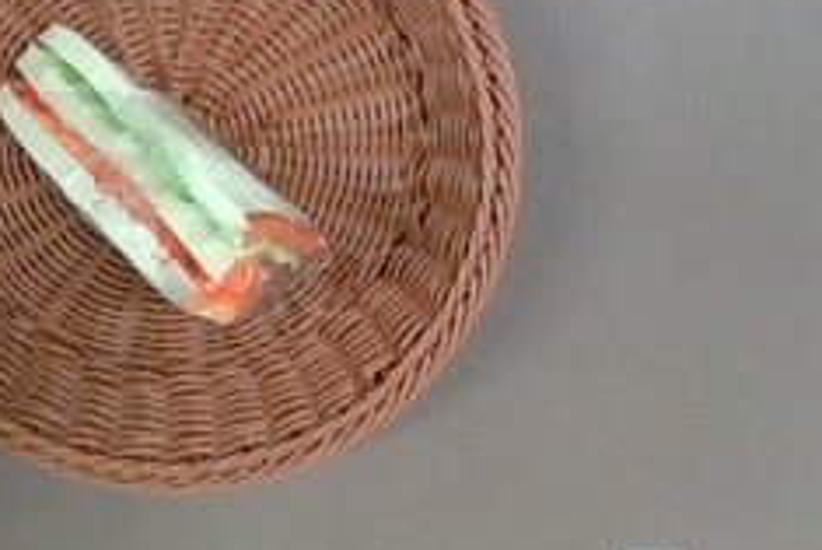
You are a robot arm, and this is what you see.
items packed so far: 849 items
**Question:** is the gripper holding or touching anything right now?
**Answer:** nothing that can be seen

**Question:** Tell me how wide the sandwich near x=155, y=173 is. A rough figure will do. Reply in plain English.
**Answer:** Best guess: 6 centimeters.

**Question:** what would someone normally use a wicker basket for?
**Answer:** it's normally used for holding or carrying things like food.

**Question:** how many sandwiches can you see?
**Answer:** there's just one sandwich.

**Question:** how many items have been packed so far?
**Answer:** 849 items have been packed so far.

